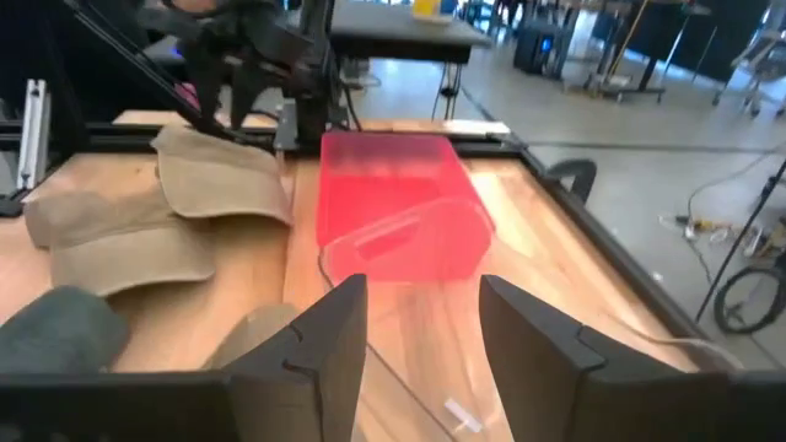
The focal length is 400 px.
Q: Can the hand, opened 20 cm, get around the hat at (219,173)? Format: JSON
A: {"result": true}
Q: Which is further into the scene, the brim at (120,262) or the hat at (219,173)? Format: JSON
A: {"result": "hat"}
